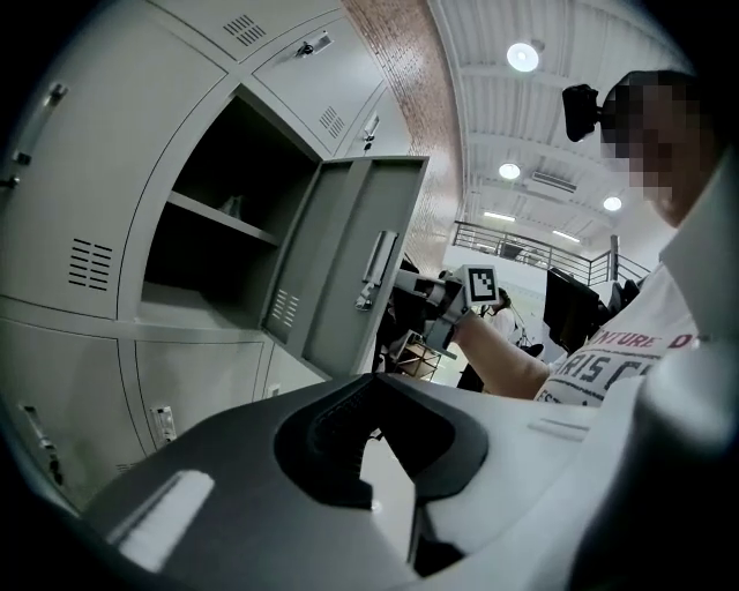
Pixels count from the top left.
distance from pixel column 430, row 139 to pixel column 489, row 163? (Unit: m) A rough figure will do. Digits only.
3.9

I'm wondering how far pixel column 327, row 169 is from pixel column 525, row 313. (Unit: m) A rough figure will do. Digits only.
6.0

distance camera pixel column 525, row 313
(Unit: m) A rough figure will do. Digits only.
4.1

What is the distance between the camera and pixel column 303, row 206? (Unit: m) A rough figure will do. Digits only.
0.4

